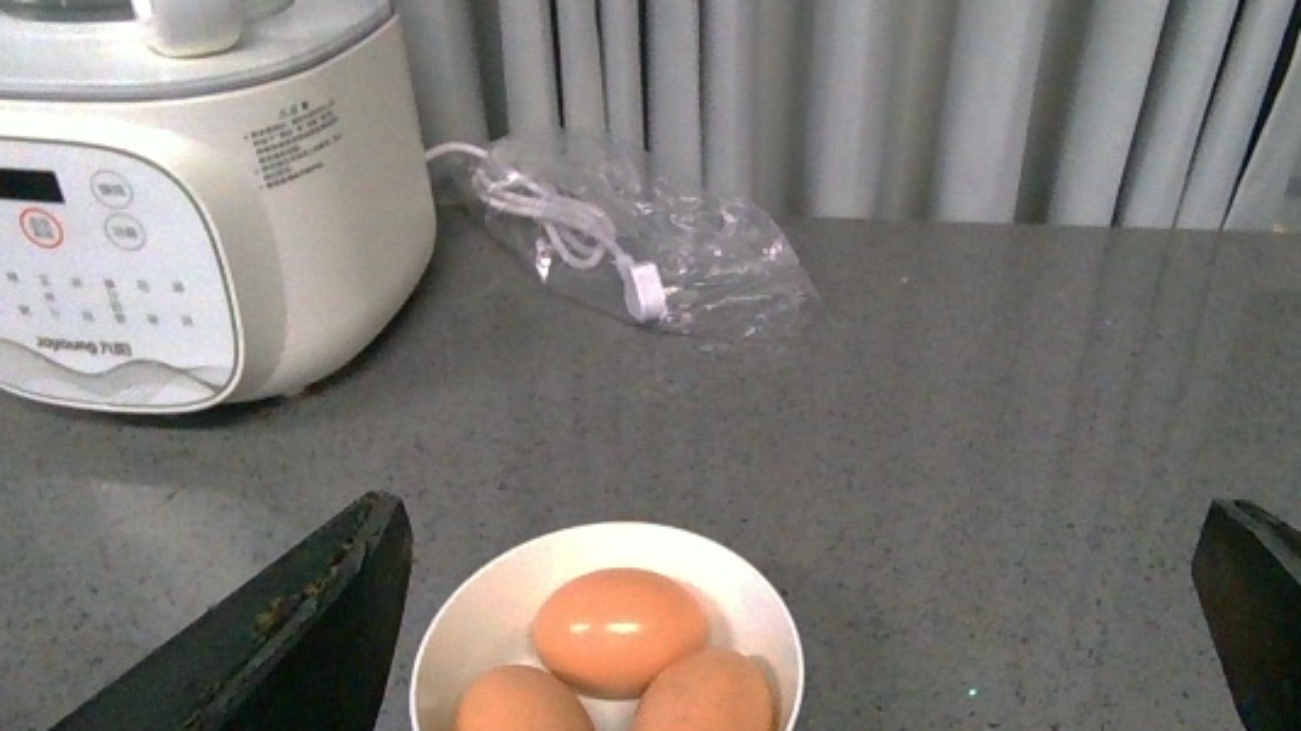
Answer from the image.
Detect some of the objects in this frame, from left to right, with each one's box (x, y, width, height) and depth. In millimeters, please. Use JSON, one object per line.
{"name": "white power cord", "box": [426, 141, 242, 183], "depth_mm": 615}
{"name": "clear plastic bag", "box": [453, 132, 366, 209], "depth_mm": 616}
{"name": "brown egg", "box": [534, 568, 175, 131], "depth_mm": 316}

